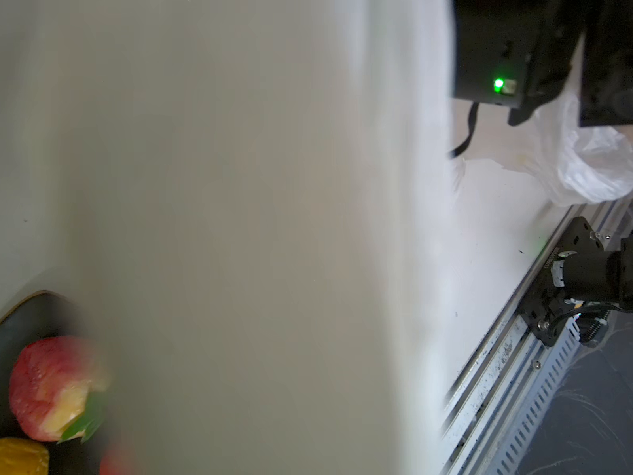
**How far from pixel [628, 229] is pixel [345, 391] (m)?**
Roughly 0.569 metres.

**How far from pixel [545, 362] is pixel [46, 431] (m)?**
Roughly 0.522 metres.

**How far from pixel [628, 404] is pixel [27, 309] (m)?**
Roughly 0.740 metres.

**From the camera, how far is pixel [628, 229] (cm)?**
The depth is 44.7 centimetres.

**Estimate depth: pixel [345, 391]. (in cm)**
Maybe 26.6 centimetres.

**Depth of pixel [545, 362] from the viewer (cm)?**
I'd say 35.8 centimetres.

